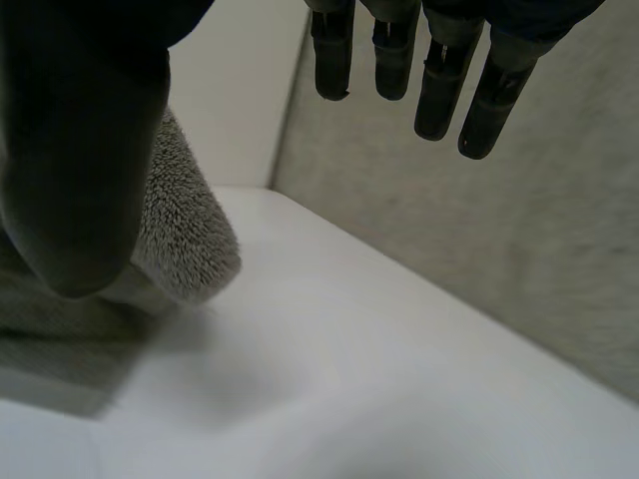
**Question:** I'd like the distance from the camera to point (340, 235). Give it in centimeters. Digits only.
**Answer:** 78.6

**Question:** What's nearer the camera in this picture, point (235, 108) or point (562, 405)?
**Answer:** point (562, 405)

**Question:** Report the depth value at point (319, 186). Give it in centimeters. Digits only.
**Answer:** 87.1

